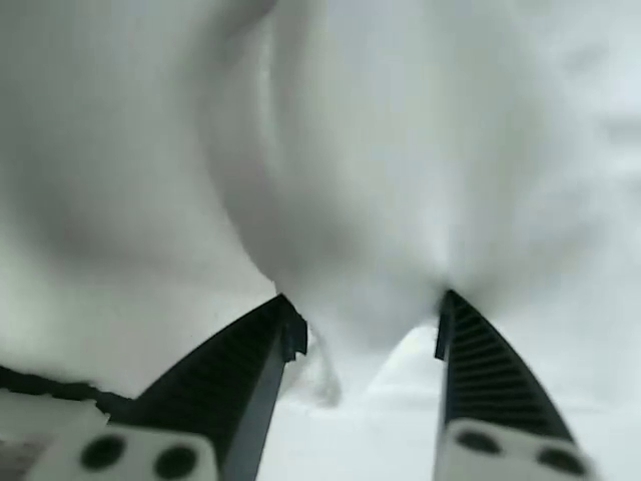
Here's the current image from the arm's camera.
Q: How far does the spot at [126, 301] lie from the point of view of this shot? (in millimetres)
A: 137 millimetres
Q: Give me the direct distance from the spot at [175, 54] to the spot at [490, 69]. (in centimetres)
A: 6.8 centimetres
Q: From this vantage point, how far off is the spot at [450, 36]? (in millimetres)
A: 93 millimetres
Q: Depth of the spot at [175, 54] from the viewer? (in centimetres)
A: 10.0 centimetres
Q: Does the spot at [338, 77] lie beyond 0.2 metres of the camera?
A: No
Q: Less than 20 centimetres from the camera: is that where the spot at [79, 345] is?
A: Yes
